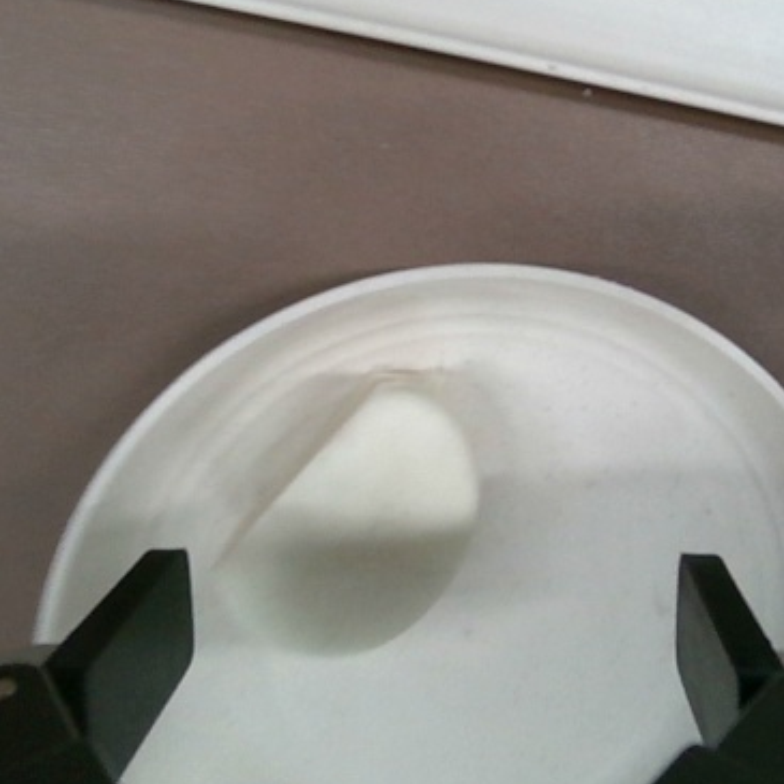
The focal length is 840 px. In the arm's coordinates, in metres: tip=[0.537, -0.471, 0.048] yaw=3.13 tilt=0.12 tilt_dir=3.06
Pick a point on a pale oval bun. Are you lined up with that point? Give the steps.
Pale oval bun: pixel (376, 501)
Where the gripper would land: (426, 545)
Error right in the picture ≈ -0.011 m
Error up in the picture ≈ 0.012 m
Picture right, in the arm's axes = (cos(yaw), sin(yaw)) = (cos(3.13), sin(3.13)) = (-1.000, 0.012)
Picture up, in the arm's axes = (-sin(yaw), cos(yaw)) = (-0.012, -1.000)
Move = error right × picture right + error up × picture up = -0.011 × (-1.000, 0.012) + 0.012 × (-0.012, -1.000) = (0.011, -0.012) m
New position = tip + move = (0.537, -0.471) + (0.011, -0.012) = (0.548, -0.483) m
Length of the move = √(0.011² + (-0.012)²) = 0.016 m
Lined up (within 0.02 m)? 0.016 < 0.02, so yes
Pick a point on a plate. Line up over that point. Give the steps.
Plate: pixel (770, 447)
Where the gripper would land: (426, 545)
Error right in the picture ≈ 0.082 m
Error up in the picture ≈ 0.019 m
Picture right, in the arm's axes = (cos(yaw), sin(yaw)) = (cos(3.13), sin(3.13)) = (-1.000, 0.012)
Picture up, in the arm's axes = (-sin(yaw), cos(yaw)) = (-0.012, -1.000)
Move = error right × picture right + error up × picture up = 0.082 × (-1.000, 0.012) + 0.019 × (-0.012, -1.000) = (-0.082, -0.018) m
New position = tip + move = (0.537, -0.471) + (-0.082, -0.018) = (0.455, -0.489) m
Length of the move = √((-0.082)² + (-0.018)²) = 0.084 m
Lined up before the move (within 0.02 m)? 0.084 ≥ 0.02, so no
